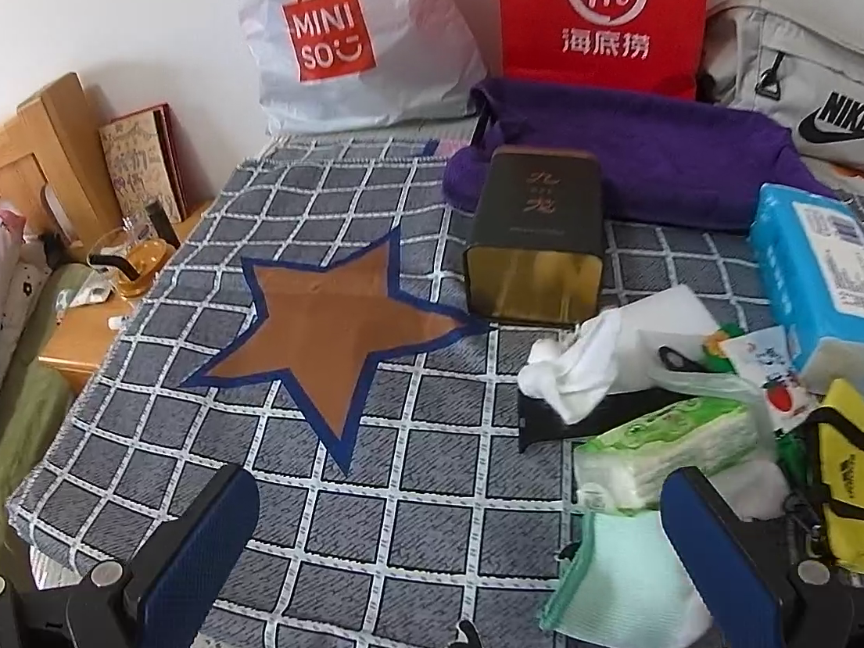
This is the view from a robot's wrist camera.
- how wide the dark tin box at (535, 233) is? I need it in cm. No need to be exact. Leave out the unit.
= 8
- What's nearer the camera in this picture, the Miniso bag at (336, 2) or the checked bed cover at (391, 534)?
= checked bed cover
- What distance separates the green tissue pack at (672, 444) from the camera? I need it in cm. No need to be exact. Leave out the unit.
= 18
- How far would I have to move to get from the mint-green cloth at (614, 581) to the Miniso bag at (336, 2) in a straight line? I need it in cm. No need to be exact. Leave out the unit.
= 48
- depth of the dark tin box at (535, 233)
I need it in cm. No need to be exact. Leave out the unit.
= 26
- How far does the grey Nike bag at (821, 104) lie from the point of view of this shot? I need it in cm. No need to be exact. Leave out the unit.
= 40
